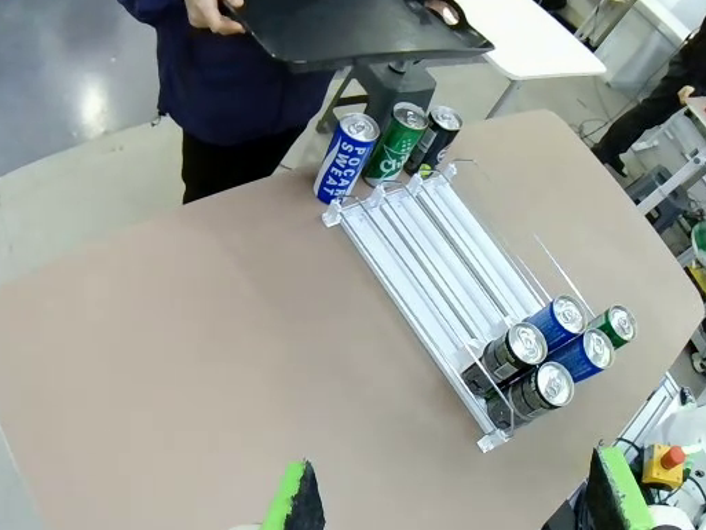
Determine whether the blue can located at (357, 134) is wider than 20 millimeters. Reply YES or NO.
YES

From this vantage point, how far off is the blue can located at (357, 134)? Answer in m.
0.578 meters, roughly.

